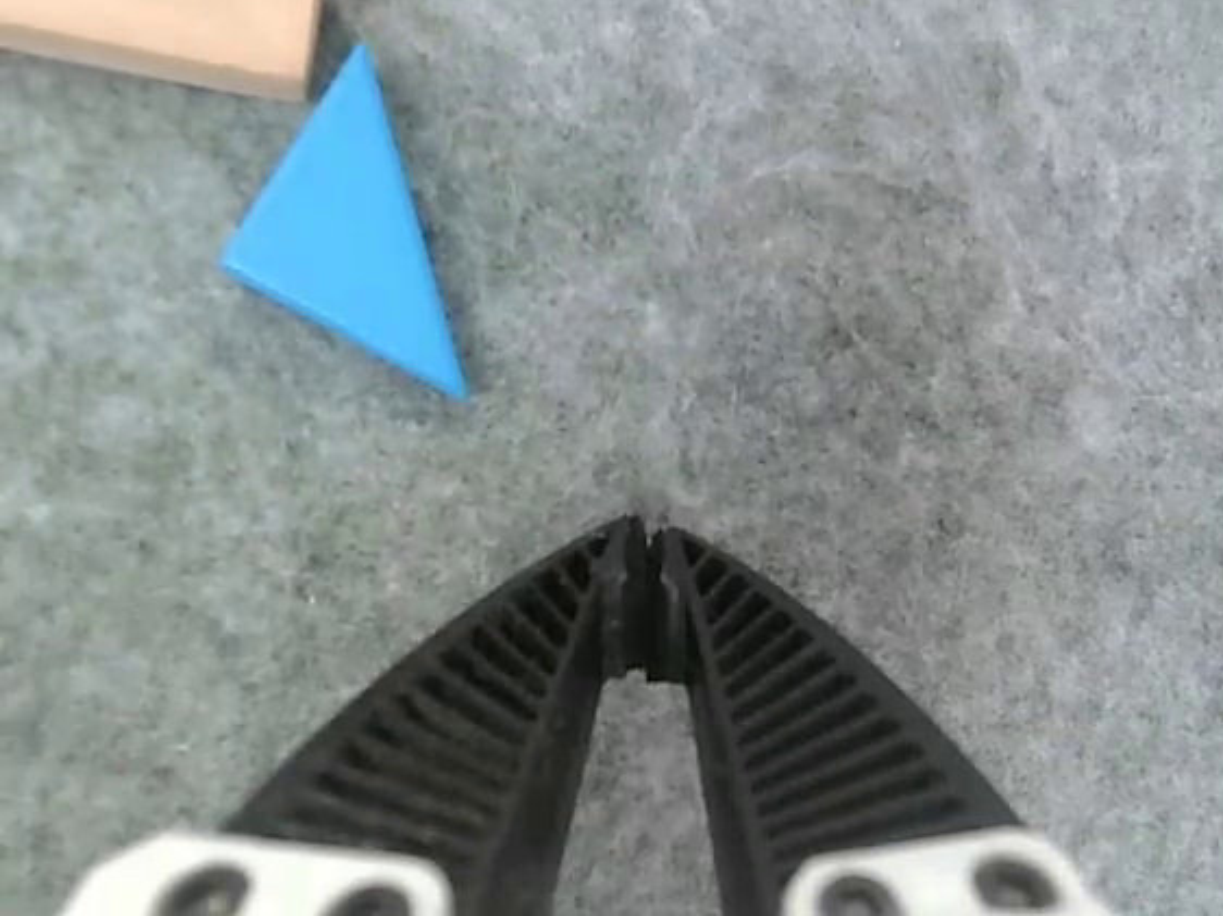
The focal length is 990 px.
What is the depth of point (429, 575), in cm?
13.8
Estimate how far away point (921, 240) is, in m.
0.17
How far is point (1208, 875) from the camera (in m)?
0.18
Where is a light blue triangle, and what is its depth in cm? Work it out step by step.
Pixel: (331, 242)
Edge pixels: (232, 274), (415, 220)
Span in pixels = sqrt((415 - 232)**2 + (274 - 220)**2) = 191 px
Actual span ~ 2.4 cm
Distance from the camera = focal length * actual span / span in pixels = 990 * 2.4 / 191 = 12.4 cm
